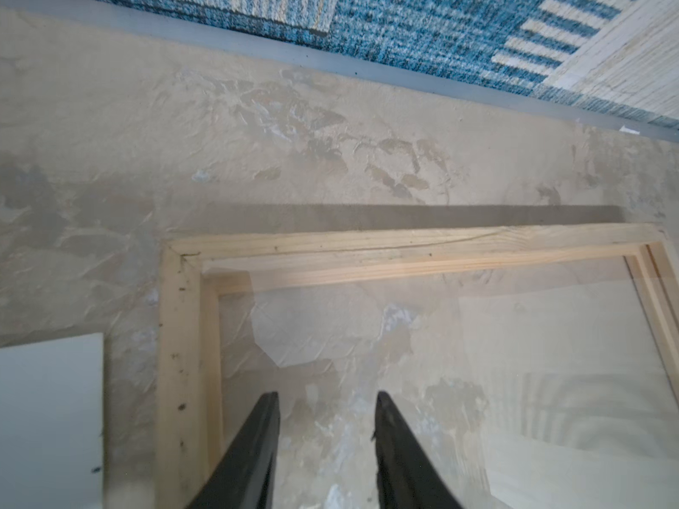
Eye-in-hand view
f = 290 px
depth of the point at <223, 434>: 4.4 in
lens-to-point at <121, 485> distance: 3.8 in
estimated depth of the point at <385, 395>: 3.6 in
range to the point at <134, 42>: 5.4 in
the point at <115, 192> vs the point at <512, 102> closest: the point at <115, 192>
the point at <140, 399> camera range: 4.1 in
